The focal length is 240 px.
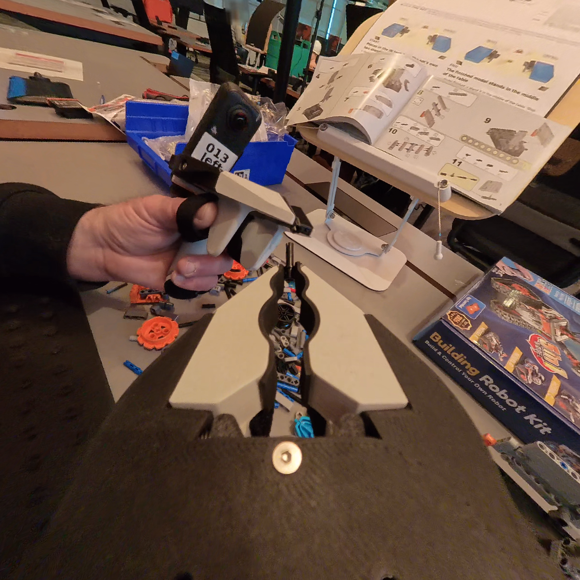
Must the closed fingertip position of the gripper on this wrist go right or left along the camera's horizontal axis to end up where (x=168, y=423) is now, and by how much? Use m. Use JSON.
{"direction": "left", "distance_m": 0.030}

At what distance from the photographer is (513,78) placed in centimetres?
31.0

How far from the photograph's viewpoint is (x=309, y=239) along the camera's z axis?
0.47m

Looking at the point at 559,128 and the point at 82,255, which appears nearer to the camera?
the point at 82,255

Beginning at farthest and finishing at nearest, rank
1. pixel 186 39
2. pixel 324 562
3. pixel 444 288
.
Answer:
pixel 186 39 → pixel 444 288 → pixel 324 562

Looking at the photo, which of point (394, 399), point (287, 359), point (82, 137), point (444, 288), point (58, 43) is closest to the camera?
point (394, 399)

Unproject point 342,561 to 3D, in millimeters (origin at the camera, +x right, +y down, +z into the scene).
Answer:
(8, 42, 38)

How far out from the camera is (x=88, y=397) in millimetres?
204

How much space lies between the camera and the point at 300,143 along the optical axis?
301.7 cm

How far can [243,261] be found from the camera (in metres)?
0.21

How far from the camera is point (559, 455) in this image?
0.834 ft

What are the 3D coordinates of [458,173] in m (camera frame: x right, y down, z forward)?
(0.214, -0.148, 0.309)

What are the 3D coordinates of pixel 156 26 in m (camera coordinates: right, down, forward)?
(-1.755, -3.448, 3.187)

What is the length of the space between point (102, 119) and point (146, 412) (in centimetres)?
76.6

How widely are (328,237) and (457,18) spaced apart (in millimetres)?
358

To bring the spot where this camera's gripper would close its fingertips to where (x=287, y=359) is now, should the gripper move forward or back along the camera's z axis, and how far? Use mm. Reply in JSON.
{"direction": "forward", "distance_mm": 123}

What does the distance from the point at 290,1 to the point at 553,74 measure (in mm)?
911

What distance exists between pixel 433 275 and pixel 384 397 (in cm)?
49.7

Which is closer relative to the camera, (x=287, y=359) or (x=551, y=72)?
(x=287, y=359)

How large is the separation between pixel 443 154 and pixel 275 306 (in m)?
0.35

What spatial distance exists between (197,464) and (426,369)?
65 mm

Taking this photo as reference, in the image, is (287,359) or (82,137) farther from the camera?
(82,137)

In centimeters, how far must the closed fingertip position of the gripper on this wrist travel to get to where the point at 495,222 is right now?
139.1

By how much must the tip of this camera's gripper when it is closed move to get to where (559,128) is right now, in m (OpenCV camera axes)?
(0.319, -0.176, 0.136)

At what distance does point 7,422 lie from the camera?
0.18 metres

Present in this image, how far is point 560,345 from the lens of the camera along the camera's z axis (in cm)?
32.1

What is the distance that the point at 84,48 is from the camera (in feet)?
3.41
